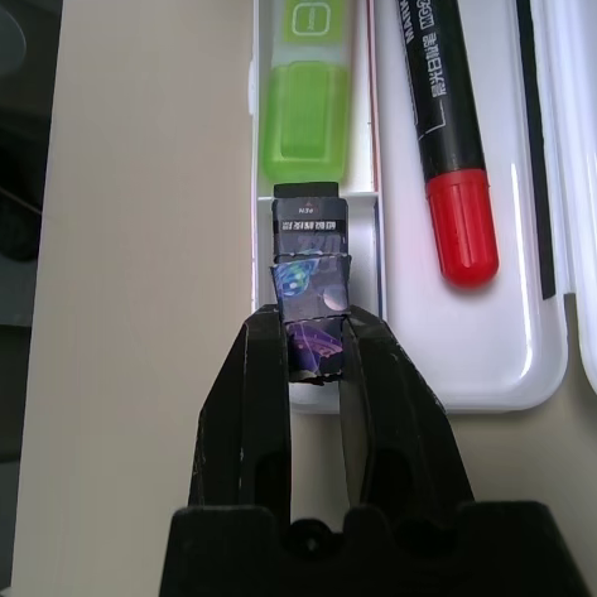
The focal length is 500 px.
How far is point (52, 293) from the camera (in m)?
0.165
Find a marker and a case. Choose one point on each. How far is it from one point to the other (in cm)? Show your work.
Marker: at (457, 183), depth ~ 14.1 cm
Case: at (487, 347), depth ~ 14.3 cm
Difference in the image plane ~ 4.8 cm
Depth difference = 14.3 - 14.1 = 0.2 cm
Distance = sqrt(difference in the image plane**2 + depth difference**2) = sqrt(4.8**2 + 0.2**2) = 4.8 cm
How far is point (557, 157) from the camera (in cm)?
14.2
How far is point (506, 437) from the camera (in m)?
0.144
